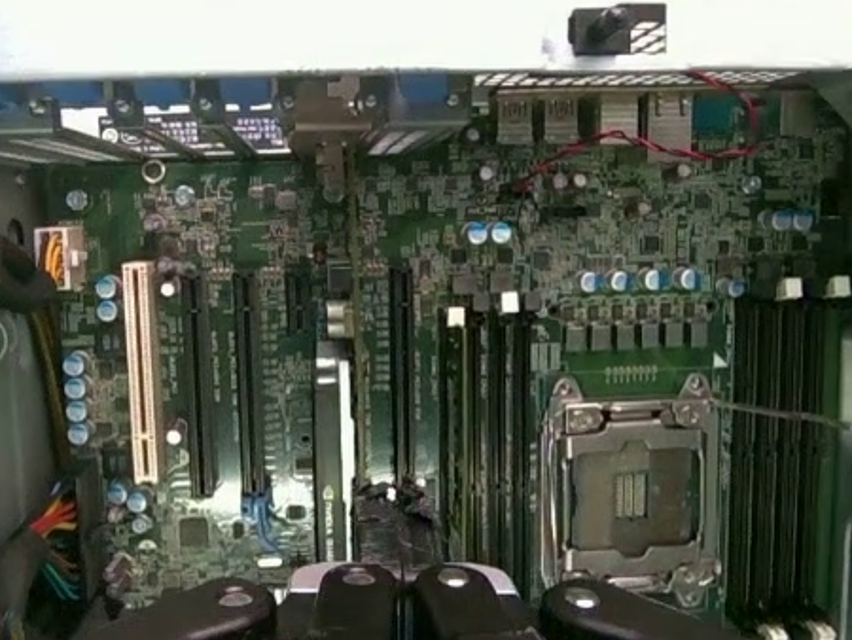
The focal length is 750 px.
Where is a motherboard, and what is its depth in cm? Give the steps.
Location: (468, 337)
Edge pixels: (64, 338), (824, 361)
Apparent span = sqrt((824 - 64)**2 + (361 - 338)**2) = 760 px
Actual span ~ 31.2 cm
Depth = focal length * actual span / apparent span = 750 * 31.2 / 760 = 30.8 cm
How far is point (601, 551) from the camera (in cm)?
31.2
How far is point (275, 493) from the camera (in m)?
0.305
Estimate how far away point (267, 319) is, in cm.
29.8
